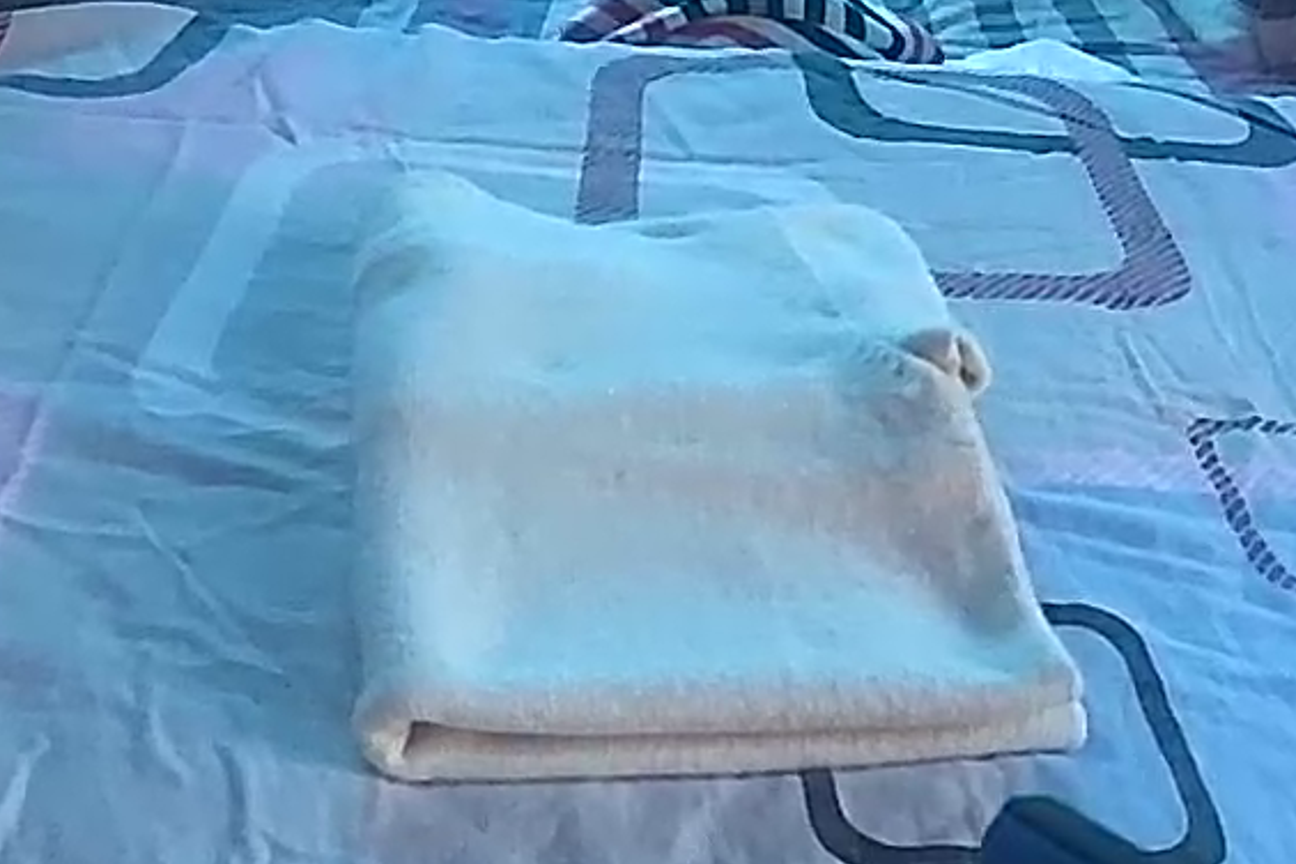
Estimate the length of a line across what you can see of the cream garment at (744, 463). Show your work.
True span ~ 18.1 cm
Opposite edges: (353, 487), (989, 448)
Span in pixels = sqrt((989 - 353)**2 + (487 - 448)**2) = 637 px
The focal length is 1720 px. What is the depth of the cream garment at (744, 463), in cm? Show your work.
Distance from the camera = focal length * true span / span in pixels = 1720 * 18.1 / 637 = 48.9 cm
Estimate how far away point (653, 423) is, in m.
0.488
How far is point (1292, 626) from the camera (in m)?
0.455
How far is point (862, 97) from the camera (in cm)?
82.1
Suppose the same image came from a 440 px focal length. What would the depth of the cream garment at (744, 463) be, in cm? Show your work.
Distance from the camera = focal length * true span / span in pixels = 440 * 18.1 / 637 = 12.5 cm
